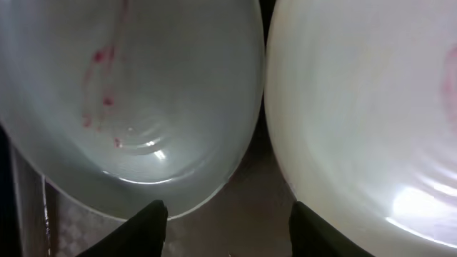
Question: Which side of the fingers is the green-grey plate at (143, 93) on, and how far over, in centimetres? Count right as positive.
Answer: -5.1

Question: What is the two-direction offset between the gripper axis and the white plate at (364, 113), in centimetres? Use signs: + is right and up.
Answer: (6.4, 3.2)

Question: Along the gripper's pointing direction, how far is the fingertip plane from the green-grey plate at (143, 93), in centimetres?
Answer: 6.4

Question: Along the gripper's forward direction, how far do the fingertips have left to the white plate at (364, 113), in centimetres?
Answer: 2.9

